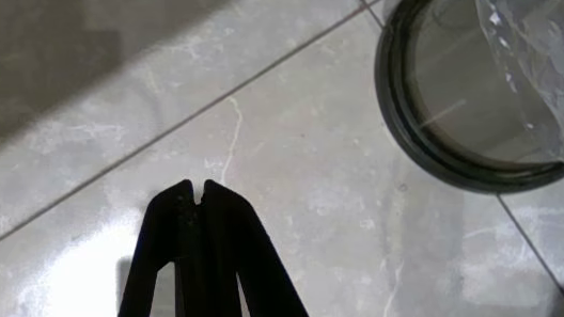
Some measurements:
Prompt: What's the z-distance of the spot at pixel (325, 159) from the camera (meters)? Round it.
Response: 0.70 meters

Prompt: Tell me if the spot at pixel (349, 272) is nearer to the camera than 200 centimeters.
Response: yes

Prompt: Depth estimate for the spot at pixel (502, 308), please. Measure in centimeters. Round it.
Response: 70 centimeters

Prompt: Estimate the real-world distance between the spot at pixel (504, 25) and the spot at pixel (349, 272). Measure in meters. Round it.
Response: 0.28 meters

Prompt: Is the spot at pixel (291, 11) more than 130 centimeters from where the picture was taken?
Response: no

